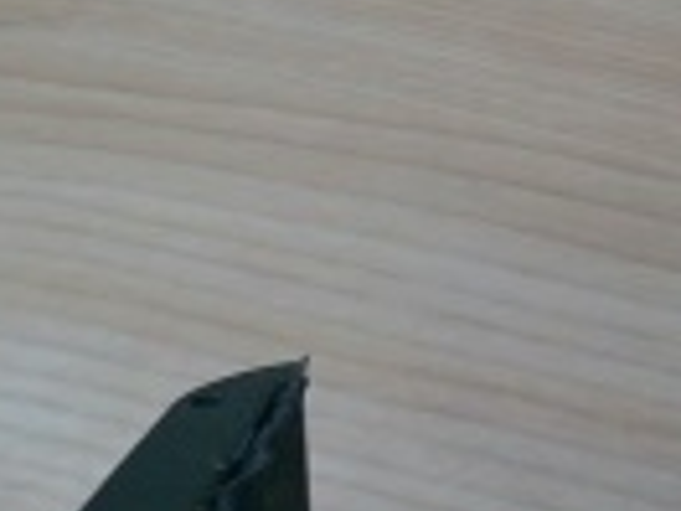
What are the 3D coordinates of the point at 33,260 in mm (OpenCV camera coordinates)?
(-49, 2, 195)

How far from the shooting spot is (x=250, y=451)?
0.286 feet

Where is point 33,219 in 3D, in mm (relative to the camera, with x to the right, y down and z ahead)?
(-50, -5, 201)

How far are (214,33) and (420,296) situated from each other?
77 millimetres

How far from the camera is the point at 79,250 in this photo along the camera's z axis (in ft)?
0.638

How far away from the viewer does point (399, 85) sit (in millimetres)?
209

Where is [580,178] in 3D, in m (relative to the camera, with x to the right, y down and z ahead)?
(0.041, -0.013, 0.187)

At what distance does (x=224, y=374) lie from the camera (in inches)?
6.83

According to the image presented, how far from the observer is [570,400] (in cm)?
16.0

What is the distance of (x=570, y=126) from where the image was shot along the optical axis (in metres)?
0.195

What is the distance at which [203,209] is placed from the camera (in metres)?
0.196

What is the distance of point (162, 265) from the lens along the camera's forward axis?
0.189 m

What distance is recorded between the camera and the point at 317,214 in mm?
191
